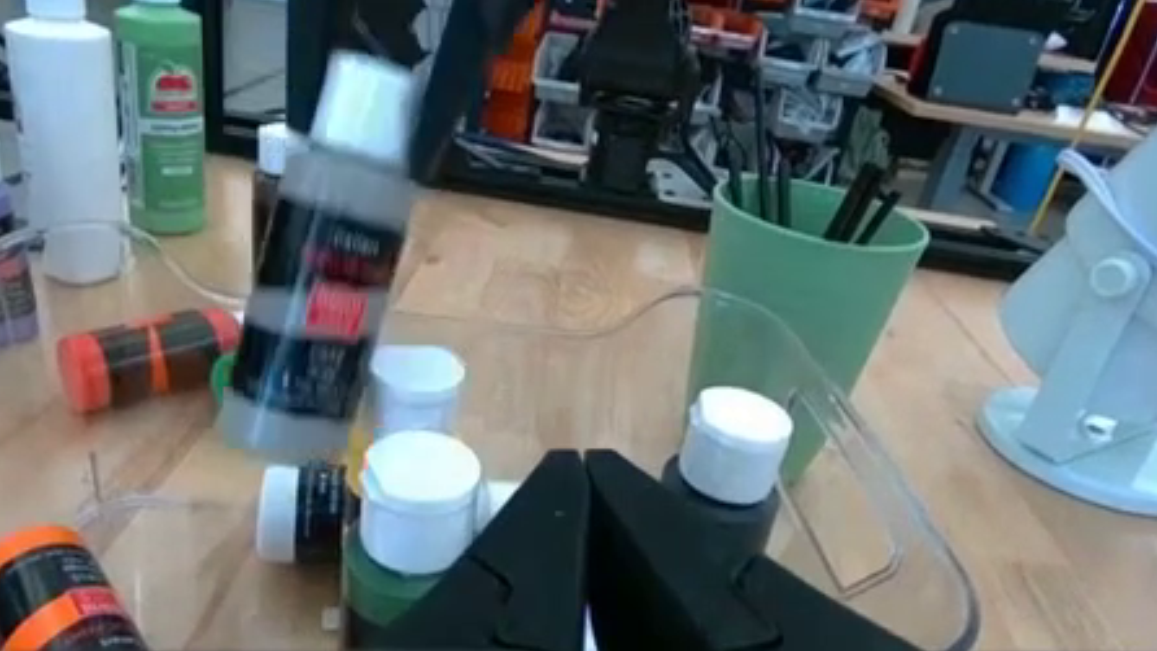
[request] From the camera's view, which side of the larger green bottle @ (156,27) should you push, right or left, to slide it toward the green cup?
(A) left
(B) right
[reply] A
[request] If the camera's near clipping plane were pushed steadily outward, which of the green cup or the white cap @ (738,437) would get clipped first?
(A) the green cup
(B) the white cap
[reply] B
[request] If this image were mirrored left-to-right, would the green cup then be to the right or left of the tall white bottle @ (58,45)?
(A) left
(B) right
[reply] A
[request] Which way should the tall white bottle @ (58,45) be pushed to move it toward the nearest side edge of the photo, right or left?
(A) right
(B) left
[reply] B
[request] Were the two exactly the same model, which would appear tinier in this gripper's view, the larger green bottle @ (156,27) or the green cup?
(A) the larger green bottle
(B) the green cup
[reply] A
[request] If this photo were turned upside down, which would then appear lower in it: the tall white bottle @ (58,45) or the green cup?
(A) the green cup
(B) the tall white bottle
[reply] B
